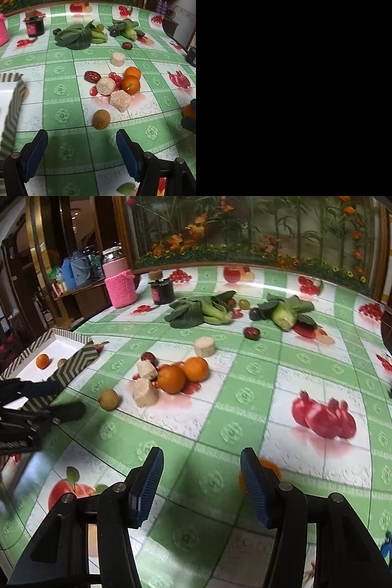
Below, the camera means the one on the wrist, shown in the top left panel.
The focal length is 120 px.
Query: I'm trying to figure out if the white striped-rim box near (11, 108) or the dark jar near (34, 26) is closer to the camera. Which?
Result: The white striped-rim box.
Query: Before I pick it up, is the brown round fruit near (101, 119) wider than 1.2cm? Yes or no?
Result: Yes.
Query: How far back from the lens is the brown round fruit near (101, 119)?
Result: 147mm.
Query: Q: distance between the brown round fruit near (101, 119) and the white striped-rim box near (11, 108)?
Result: 115mm.
